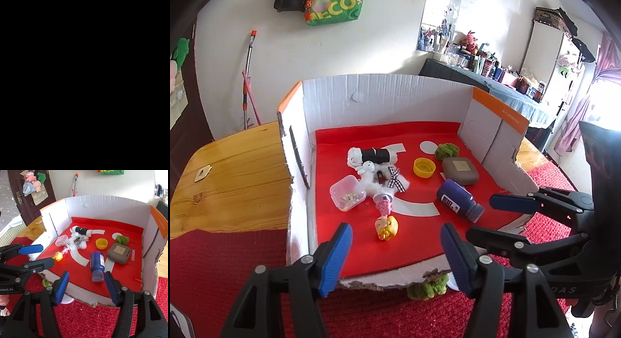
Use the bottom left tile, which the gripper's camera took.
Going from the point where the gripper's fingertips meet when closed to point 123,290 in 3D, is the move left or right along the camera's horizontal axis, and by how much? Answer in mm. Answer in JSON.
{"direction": "right", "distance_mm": 35}

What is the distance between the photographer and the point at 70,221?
0.968 ft

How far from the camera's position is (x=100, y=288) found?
5.14 inches

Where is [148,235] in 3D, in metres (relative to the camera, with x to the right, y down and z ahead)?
(0.163, -0.046, 0.151)

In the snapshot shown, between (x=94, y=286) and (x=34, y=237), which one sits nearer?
(x=94, y=286)

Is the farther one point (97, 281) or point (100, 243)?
point (100, 243)

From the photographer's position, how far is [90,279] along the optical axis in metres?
0.147

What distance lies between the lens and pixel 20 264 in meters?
0.216

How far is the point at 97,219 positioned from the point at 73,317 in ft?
0.879

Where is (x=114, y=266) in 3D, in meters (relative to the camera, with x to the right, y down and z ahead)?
(0.063, 0.026, 0.157)

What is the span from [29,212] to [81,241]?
1315 mm

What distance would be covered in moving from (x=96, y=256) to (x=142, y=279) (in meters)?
0.107

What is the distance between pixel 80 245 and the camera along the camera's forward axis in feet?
0.643

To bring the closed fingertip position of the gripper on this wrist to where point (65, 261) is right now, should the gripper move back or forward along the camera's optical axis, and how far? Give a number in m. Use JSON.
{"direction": "forward", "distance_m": 0.055}

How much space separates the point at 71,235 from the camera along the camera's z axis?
0.227 m

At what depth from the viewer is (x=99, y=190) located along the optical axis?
35.60 inches

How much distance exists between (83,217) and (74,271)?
194 mm

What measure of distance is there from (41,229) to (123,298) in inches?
16.49

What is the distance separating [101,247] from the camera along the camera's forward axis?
19.1cm

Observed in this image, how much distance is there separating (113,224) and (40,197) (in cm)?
143.6

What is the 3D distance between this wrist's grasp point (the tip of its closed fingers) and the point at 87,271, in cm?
3.2

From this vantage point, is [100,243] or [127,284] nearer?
[127,284]

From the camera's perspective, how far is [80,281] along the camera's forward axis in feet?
0.484

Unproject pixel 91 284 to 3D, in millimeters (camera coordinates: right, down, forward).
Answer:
(13, 56, 140)

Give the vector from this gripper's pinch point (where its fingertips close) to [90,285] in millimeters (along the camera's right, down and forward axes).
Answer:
(7, 24, 9)

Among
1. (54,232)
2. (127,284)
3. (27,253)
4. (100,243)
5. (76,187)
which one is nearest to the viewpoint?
(127,284)

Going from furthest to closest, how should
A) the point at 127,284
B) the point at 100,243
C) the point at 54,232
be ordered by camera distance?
the point at 54,232 → the point at 100,243 → the point at 127,284
